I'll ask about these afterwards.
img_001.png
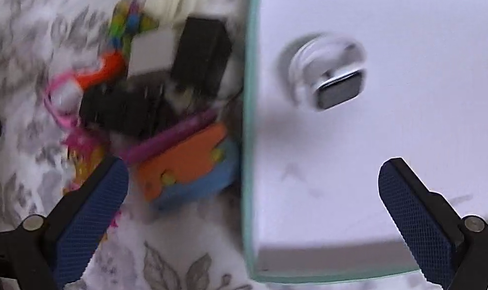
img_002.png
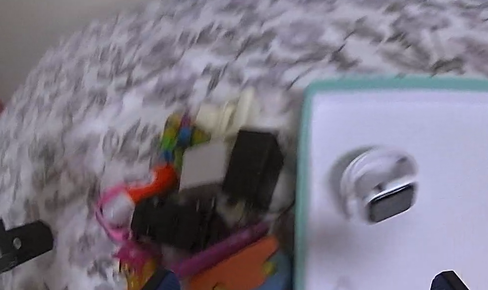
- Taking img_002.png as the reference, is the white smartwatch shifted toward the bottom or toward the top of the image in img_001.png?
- toward the top
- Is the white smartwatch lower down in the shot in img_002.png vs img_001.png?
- yes
